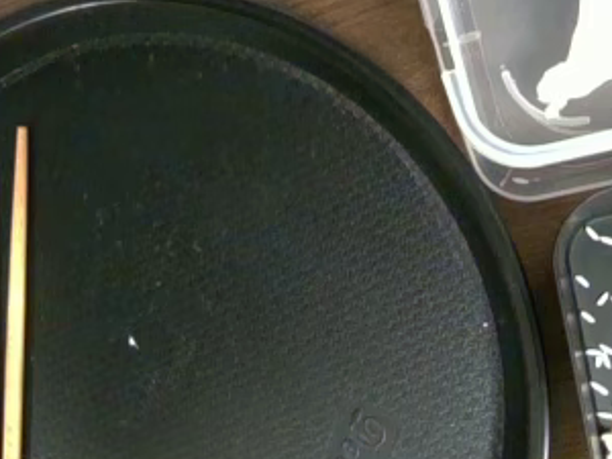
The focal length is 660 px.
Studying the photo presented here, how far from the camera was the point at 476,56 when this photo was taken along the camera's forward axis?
0.872 ft

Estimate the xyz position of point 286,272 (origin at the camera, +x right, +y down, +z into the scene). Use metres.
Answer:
(-0.008, 0.019, 0.290)

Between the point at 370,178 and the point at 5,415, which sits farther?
the point at 5,415

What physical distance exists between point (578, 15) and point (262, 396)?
199 millimetres

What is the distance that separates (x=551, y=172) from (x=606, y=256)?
0.128ft

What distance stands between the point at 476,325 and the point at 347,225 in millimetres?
67

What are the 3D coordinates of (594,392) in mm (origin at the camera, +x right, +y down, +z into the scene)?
(114, 65, 255)

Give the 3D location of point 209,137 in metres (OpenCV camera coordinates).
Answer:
(-0.043, -0.041, 0.300)

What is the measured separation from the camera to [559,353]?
26.1cm

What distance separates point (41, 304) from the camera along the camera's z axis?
0.324 m

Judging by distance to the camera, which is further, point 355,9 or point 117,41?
point 117,41

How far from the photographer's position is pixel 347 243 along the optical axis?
28.2 cm

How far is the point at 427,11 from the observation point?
0.274 meters

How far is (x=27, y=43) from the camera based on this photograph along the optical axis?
1.031 feet

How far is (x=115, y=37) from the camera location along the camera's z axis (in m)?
0.308

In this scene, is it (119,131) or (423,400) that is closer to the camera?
(423,400)

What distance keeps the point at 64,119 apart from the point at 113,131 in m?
0.027

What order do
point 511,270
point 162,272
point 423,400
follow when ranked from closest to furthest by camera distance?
point 511,270, point 423,400, point 162,272

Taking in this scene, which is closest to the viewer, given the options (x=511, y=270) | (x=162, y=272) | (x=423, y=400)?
(x=511, y=270)

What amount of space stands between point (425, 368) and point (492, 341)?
1.17 inches

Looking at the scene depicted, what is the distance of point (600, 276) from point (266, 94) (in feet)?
0.517

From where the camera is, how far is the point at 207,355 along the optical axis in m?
0.300

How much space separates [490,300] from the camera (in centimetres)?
26.3
